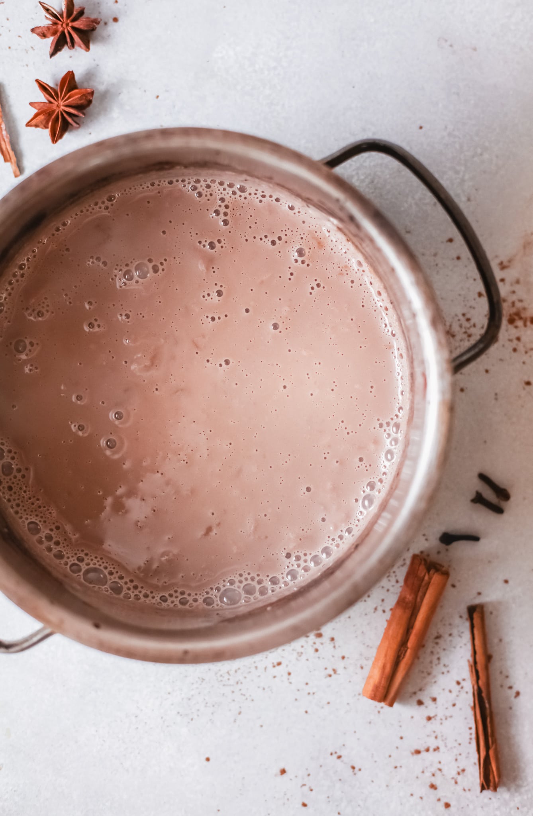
Query: Estimate depth: the black pot handle seen at <457, 222>.
Result: 0.306m from the camera.
Query: What's the 3D distance the black pot handle seen at <457, 222> to the cinnamon stick seen at <482, 703>?
Result: Roughly 0.199m in a straight line.
Query: How far do you reckon the surface at <449, 129> is from the star anise pod seen at <60, 106>?
Result: Straight line: 0.165m.
Query: Give me the range from the camera to the star anise pod seen at <60, 106>.
Result: Close to 0.339m.
Query: How far away does the cinnamon stick seen at <482, 703> sit from the point where this was shot?
Result: 0.340m from the camera.
